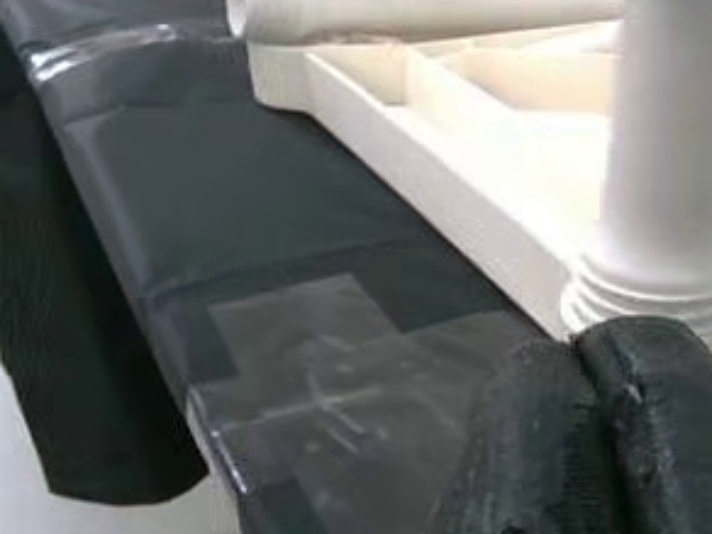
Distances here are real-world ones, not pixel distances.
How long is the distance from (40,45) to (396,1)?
0.269 metres

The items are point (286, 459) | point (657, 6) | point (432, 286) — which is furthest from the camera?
point (432, 286)

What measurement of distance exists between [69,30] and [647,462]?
27.45 inches

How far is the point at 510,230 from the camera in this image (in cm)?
35.7

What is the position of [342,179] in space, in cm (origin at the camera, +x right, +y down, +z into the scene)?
(-0.4, -4.2, 47.8)

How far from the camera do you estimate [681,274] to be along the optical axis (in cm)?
26.8

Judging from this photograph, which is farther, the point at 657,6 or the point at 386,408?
the point at 386,408

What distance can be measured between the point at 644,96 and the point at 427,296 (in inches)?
5.69

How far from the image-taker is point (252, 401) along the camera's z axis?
0.329 meters

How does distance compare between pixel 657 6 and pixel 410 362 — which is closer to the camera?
pixel 657 6

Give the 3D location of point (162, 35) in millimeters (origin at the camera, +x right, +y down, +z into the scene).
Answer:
(-121, -151, 676)

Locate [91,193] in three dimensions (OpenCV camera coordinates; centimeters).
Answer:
(-12.3, -3.6, 50.7)

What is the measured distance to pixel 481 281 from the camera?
0.384 metres

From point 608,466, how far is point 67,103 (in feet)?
1.842

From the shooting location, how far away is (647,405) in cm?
7.6

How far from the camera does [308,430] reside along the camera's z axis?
0.312 meters

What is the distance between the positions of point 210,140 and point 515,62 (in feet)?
0.535

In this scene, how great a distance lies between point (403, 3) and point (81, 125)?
184 mm

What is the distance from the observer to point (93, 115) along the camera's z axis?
56.8cm

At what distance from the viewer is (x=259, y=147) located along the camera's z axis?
20.37 inches

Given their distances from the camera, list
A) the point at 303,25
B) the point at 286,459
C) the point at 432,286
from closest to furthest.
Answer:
the point at 286,459
the point at 432,286
the point at 303,25

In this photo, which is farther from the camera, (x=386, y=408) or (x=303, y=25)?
(x=303, y=25)

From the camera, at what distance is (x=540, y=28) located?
0.555 meters
